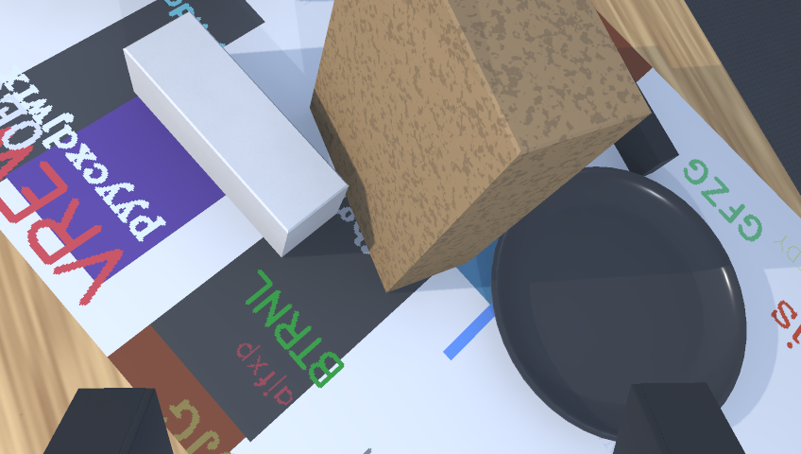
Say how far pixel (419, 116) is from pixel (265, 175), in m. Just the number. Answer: 0.09
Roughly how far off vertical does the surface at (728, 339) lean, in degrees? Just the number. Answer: 53
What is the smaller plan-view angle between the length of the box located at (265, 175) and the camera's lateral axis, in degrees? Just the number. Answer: 46
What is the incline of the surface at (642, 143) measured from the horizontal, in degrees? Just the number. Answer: 89
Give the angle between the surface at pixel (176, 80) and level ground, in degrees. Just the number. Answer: 0
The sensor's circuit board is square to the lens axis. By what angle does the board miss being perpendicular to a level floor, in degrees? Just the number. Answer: 66
